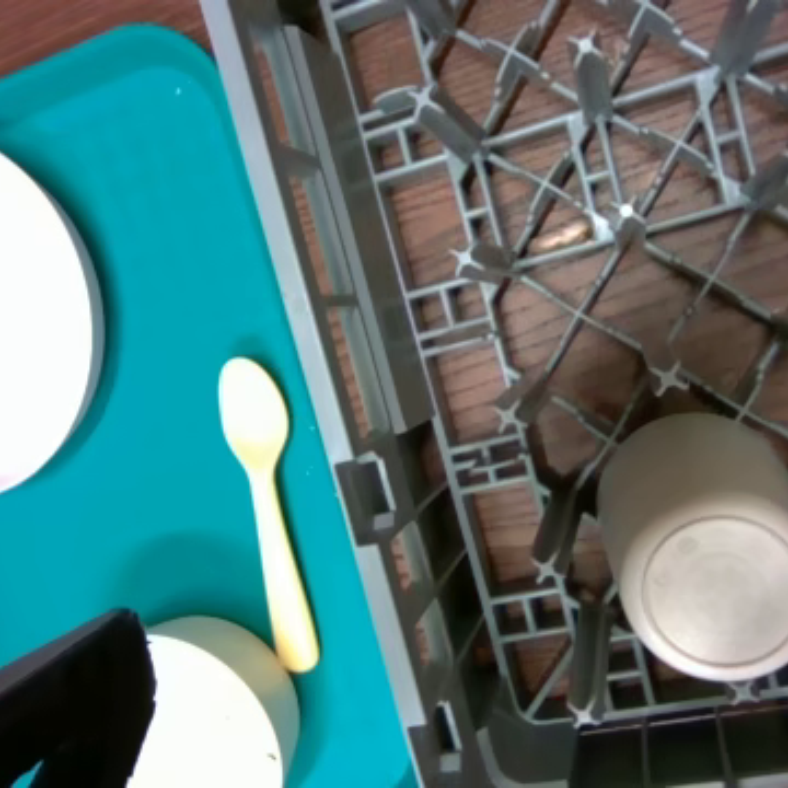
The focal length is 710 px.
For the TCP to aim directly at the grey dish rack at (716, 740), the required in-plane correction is 94 mm to the right and 178 mm down.
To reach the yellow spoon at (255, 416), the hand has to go left.
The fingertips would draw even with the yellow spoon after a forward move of 230 mm.
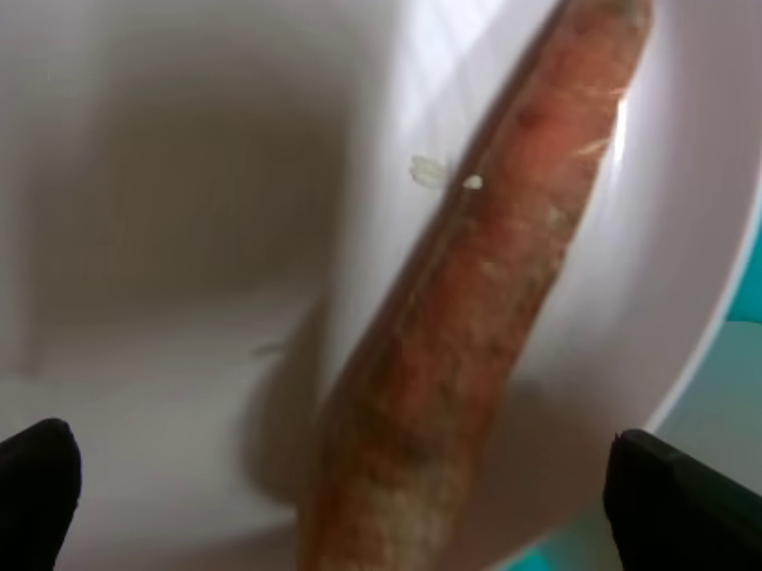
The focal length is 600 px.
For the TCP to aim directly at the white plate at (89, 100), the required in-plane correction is 42 mm to the left and 50 mm up.
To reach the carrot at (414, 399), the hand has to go right.
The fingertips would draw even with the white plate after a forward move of 29 mm.
